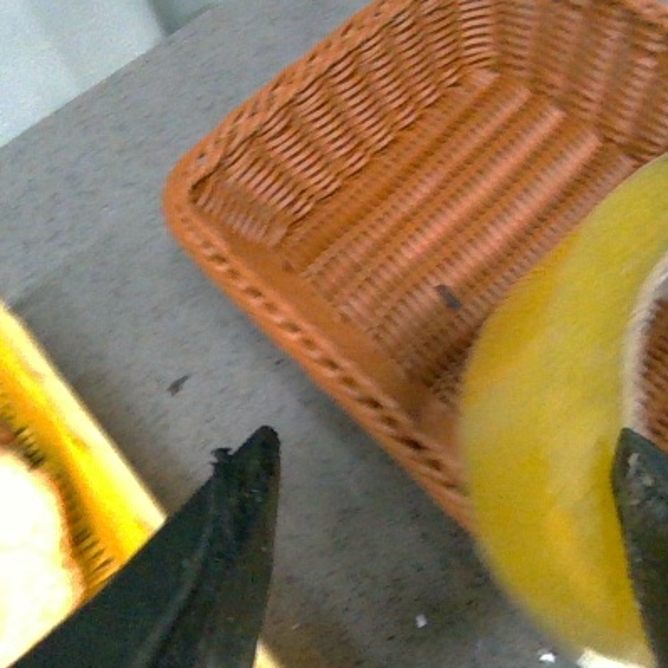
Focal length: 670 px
Q: For this image, determine the depth of the brown basket @ [368, 205]. In cm, please.
A: Around 34.8 cm.
Q: Should the hand be moved left or right to match up with the brown basket @ [368, 205]?
A: Looks like left.
